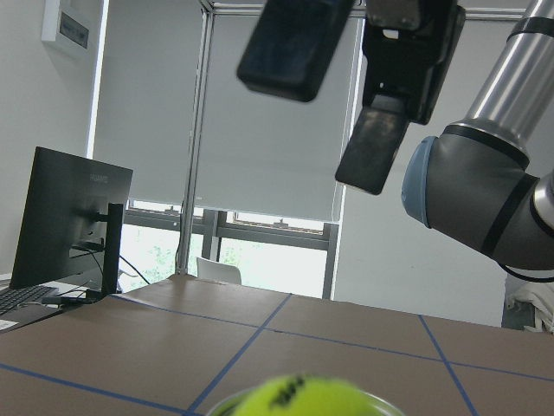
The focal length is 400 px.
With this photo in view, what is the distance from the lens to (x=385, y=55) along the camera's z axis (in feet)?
0.538

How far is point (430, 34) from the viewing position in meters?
0.153

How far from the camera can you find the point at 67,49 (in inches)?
93.43

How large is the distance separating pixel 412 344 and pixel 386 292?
1489mm

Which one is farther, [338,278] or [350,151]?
[338,278]

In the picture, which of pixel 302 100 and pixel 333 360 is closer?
pixel 302 100

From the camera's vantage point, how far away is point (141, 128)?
272.7cm

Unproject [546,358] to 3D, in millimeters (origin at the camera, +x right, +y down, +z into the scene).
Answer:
(635, 350, 941)

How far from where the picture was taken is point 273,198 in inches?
101.42

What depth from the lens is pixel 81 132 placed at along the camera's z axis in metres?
2.628

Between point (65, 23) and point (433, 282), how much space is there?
8.535 ft

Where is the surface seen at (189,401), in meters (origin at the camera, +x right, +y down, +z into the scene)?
(-0.122, 0.266, 0.556)

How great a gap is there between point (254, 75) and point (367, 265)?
2.388 meters

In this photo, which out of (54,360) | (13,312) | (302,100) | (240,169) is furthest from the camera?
(240,169)

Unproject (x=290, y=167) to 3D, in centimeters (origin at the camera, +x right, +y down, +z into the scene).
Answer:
(8.5, -26.7, 255.6)

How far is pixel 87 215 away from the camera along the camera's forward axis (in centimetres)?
110.6

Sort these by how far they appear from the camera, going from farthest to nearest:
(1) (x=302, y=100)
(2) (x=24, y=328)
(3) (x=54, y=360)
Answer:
(2) (x=24, y=328)
(3) (x=54, y=360)
(1) (x=302, y=100)

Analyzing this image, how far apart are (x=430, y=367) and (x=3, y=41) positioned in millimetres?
2355

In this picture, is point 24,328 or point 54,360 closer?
point 54,360

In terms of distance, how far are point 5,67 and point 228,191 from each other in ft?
4.456

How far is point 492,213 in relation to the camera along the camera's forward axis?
27.1 cm

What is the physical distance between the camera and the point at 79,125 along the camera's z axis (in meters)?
2.602

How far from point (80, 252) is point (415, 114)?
111.3cm
